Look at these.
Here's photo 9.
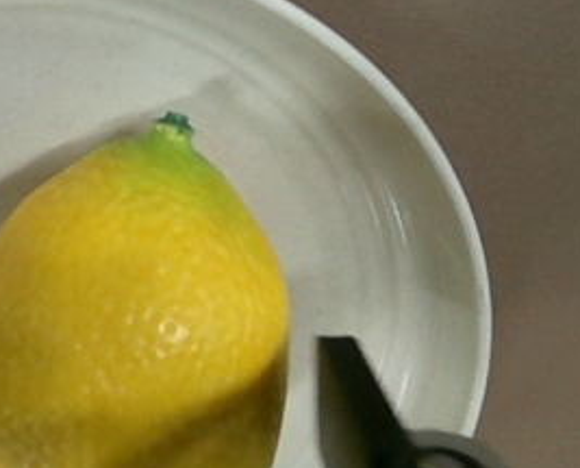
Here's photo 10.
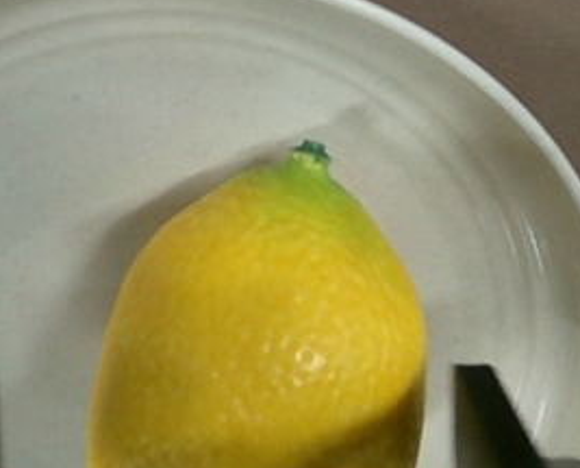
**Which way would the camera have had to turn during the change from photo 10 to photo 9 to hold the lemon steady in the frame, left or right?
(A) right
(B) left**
(B) left

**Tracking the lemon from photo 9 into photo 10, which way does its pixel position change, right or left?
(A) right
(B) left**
(A) right

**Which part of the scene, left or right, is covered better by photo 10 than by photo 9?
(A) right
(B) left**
(B) left

